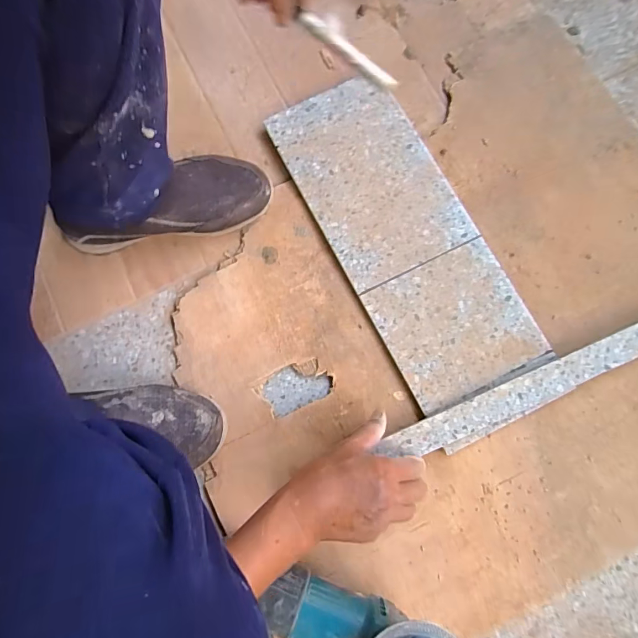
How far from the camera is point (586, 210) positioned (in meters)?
0.522

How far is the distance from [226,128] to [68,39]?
33.5 centimetres

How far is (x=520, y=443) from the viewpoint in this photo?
0.472m

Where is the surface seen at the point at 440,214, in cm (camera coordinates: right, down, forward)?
(15.7, -13.4, 51.9)

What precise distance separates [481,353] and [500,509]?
178 millimetres

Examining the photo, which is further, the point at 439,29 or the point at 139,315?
the point at 439,29

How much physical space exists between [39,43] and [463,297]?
45.1 centimetres

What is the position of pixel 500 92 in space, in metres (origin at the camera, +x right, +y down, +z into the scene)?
(0.254, -0.318, 0.565)

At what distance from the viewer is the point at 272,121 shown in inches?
21.78

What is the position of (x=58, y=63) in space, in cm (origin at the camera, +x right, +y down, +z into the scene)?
(-17.0, -16.7, 26.3)

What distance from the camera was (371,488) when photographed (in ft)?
1.217

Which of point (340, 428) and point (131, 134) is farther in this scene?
point (340, 428)

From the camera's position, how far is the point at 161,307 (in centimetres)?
52.4

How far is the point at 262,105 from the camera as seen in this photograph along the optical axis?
578mm

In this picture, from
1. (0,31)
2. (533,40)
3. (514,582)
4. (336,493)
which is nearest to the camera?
(0,31)

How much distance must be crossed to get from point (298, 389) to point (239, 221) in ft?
0.744

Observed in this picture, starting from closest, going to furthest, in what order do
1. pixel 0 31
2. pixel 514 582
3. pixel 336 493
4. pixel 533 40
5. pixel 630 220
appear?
pixel 0 31 → pixel 336 493 → pixel 514 582 → pixel 630 220 → pixel 533 40

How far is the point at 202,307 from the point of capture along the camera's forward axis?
1.686 ft

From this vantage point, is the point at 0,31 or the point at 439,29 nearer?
the point at 0,31

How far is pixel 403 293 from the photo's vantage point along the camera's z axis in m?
0.501

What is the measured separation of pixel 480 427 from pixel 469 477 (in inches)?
2.41

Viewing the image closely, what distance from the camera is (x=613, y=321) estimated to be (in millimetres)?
494

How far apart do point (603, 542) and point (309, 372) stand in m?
0.375
